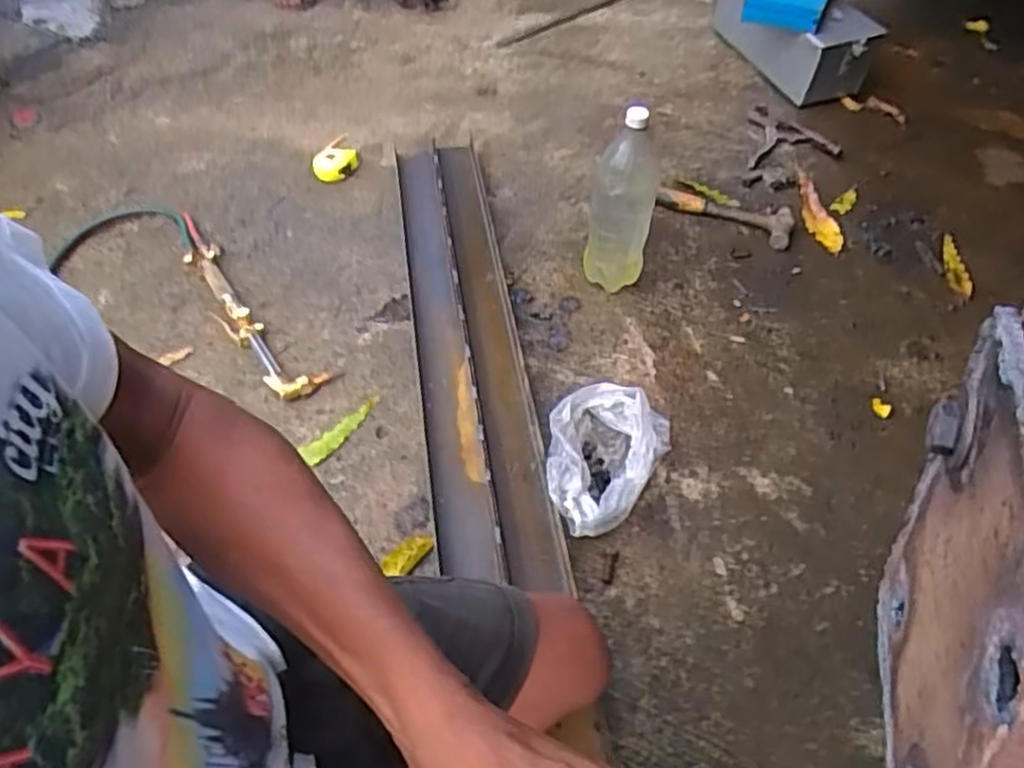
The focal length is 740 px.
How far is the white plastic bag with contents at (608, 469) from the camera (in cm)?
94.5
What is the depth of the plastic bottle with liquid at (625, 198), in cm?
109.6
